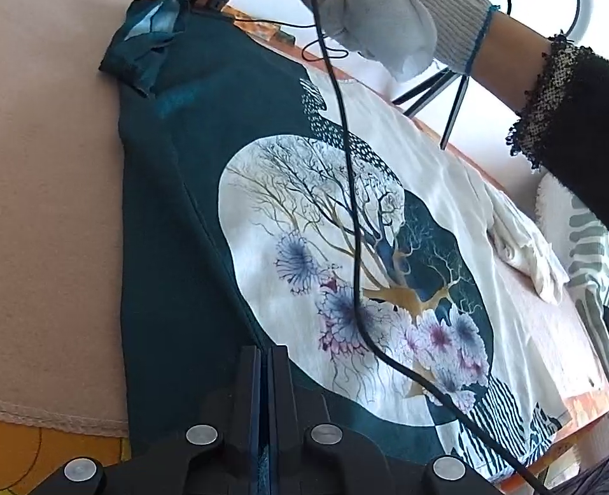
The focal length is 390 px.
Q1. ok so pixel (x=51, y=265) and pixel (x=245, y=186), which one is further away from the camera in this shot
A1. Pixel (x=245, y=186)

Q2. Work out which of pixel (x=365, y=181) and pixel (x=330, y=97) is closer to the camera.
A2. Pixel (x=365, y=181)

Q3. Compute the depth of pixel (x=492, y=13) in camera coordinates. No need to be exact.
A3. Roughly 8 inches

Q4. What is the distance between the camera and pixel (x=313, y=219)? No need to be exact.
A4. Roughly 11 inches

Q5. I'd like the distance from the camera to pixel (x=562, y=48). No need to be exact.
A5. Roughly 7 inches

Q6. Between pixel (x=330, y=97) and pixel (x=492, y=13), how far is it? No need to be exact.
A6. Roughly 12 inches

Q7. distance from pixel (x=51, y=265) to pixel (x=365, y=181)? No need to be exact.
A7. Roughly 11 inches

